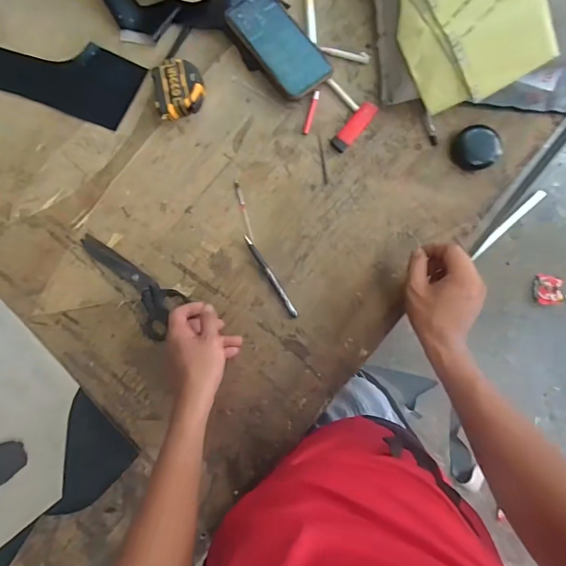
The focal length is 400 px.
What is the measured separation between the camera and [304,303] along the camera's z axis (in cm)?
56.5

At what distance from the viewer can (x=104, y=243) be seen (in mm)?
583

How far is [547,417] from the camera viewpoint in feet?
4.48

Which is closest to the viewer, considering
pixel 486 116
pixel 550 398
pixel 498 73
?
pixel 498 73

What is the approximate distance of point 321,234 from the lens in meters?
0.57

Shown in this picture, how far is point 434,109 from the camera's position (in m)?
0.55

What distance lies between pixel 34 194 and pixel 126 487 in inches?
17.66

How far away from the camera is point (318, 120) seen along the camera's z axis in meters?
0.58

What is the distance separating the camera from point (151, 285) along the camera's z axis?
57.2 cm

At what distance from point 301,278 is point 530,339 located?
3.875ft

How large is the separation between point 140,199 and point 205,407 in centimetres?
32.1

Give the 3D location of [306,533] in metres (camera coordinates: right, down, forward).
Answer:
(0.018, 0.198, 0.323)

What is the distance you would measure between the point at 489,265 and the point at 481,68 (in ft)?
3.50

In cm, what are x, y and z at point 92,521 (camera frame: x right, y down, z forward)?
(-26.7, 33.2, 56.2)

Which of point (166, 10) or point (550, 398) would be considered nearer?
point (166, 10)

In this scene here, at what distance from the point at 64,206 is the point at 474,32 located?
0.60m

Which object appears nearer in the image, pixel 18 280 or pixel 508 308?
pixel 18 280

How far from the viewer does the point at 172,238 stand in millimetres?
579

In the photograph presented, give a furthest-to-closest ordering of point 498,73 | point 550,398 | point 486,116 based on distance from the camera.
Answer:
point 550,398, point 486,116, point 498,73

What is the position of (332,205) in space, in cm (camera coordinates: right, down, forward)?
(7.0, -11.0, 57.6)

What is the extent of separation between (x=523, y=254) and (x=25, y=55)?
1.50 m

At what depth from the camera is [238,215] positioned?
58.1cm

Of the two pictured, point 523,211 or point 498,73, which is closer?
point 498,73
